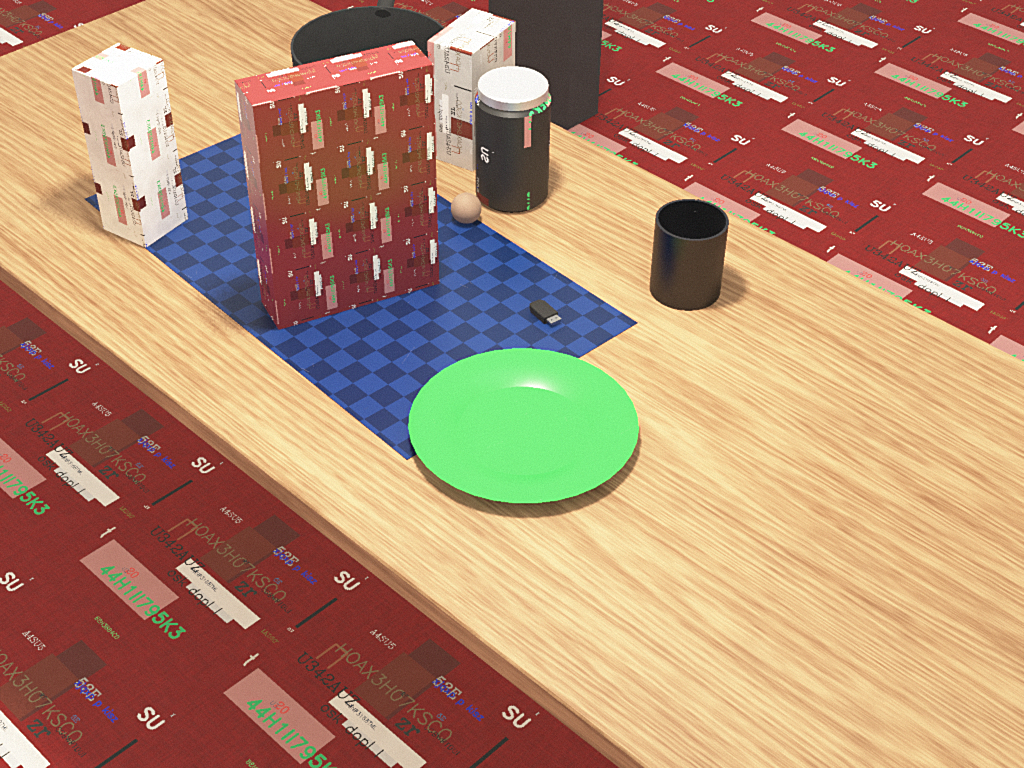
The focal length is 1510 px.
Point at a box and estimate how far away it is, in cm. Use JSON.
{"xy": [131, 143], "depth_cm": 165.6}
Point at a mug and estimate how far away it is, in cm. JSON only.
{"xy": [688, 261], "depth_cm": 162.0}
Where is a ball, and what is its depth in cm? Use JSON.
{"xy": [466, 208], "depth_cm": 175.9}
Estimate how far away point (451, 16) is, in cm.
352.9
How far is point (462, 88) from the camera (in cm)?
180.4
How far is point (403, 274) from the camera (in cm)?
166.1
